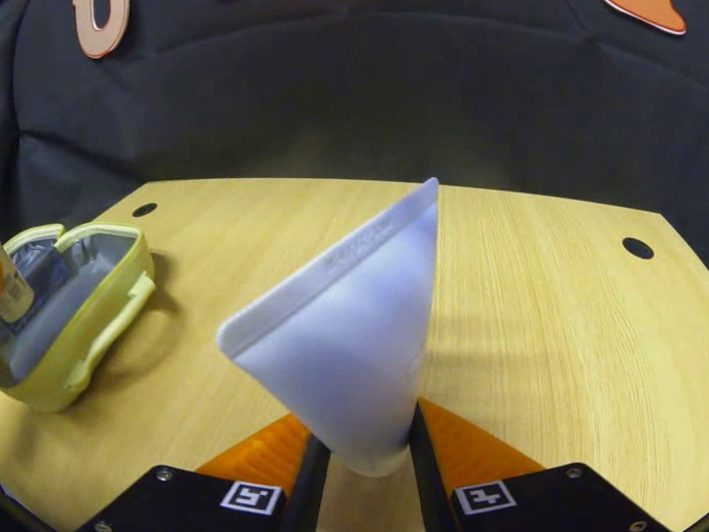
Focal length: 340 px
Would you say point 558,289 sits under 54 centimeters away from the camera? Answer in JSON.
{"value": true}
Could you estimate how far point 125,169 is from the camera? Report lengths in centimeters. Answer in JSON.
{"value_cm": 61.2}
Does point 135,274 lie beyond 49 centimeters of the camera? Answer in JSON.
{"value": false}
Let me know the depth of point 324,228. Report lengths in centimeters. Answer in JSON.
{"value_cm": 43.5}
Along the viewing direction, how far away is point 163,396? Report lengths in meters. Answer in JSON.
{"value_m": 0.237}
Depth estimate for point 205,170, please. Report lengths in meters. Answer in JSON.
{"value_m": 0.585}
